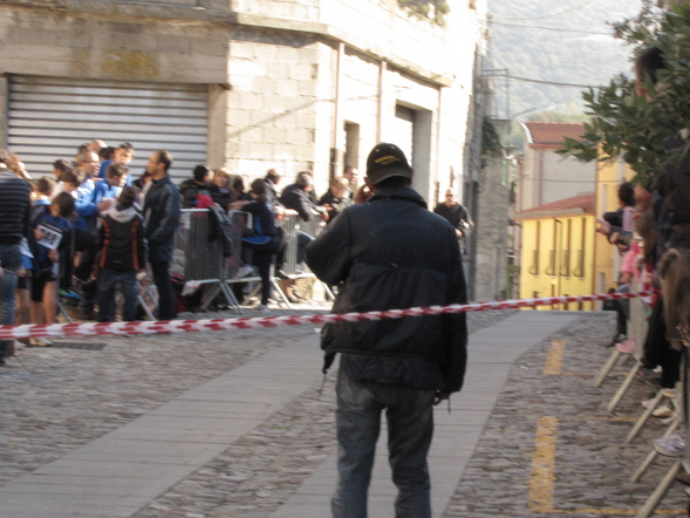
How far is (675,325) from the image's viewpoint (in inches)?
495

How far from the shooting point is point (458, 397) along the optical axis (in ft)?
63.3

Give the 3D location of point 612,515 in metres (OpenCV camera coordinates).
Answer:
(1.40, 1.34, 12.30)

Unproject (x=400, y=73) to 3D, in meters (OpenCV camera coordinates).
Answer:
(1.14, -3.83, 48.48)

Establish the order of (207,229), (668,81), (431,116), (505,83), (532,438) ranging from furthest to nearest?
(505,83), (431,116), (207,229), (532,438), (668,81)

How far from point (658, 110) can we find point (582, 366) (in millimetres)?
14588

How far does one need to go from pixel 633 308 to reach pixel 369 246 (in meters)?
9.51

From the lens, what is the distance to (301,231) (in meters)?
37.4

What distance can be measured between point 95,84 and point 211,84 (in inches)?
74.9

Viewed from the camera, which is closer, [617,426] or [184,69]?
[617,426]

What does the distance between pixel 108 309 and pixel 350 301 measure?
16.0 m

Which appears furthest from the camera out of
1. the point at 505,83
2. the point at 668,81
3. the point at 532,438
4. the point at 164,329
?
the point at 505,83

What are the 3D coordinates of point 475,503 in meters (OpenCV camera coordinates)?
(0.71, 1.33, 12.79)

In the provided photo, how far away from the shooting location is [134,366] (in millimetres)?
22231

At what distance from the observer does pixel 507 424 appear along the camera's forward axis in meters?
17.2

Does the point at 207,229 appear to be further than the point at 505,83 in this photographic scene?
No

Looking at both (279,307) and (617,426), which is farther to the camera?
(279,307)

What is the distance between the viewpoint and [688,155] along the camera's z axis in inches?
370

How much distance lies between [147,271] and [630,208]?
8.54 metres

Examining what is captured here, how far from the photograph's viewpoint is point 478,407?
1851cm

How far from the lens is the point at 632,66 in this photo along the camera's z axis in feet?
43.7

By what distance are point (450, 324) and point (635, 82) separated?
54.6 inches

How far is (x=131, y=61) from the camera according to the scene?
38.4 metres
